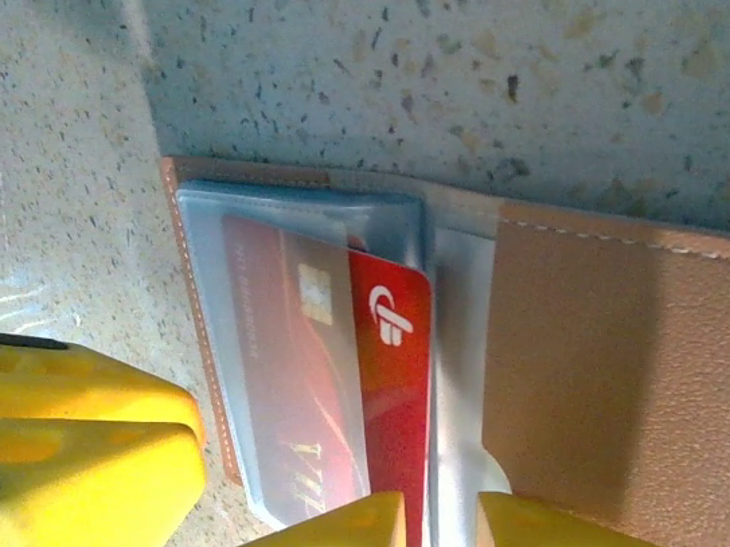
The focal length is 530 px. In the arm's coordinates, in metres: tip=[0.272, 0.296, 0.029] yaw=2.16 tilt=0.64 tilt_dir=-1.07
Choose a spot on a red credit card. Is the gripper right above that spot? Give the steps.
Red credit card: at (397, 385)
Spot straight below the gripper: (478, 479)
Gap right in the picture ≈ -0.012 m
Gap up in the picture ≈ 0.021 m
Picture right, in the arm's axes = (cos(yaw), sin(yaw)) = (cos(2.16), sin(2.16)) = (-0.556, 0.831)
Picture up, in the arm's axes = (-sin(yaw), cos(yaw)) = (-0.831, -0.556)
Move = gap right · picture right + gap up · picture up = -0.012 · (-0.556, 0.831) + 0.021 · (-0.831, -0.556) = (-0.011, -0.022) m
Goal = tip + move = (0.272, 0.296) + (-0.011, -0.022) = (0.261, 0.274) m
Distance to move = √((-0.011)² + (-0.022)²) = 0.025 m
Lined up (within 0.02 m)? 0.025 ≥ 0.02, so no
